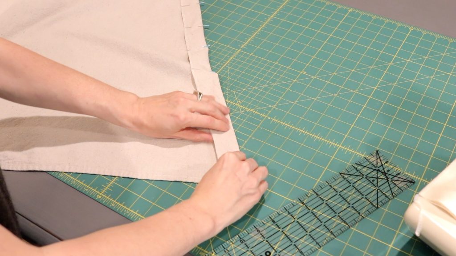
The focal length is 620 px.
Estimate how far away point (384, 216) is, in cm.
92.8
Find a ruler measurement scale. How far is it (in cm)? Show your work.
Position in the image: (321, 211)
Opposite edges: (206, 254), (401, 172)
Apparent size = sqrt((401 - 206)^2 + (254 - 172)^2) = 212 px
Physical size ≈ 32.0 cm
Depth = focal length * physical size / apparent size = 620 * 32.0 / 212 = 93.6 cm
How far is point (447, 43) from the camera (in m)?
1.18
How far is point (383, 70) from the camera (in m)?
1.13
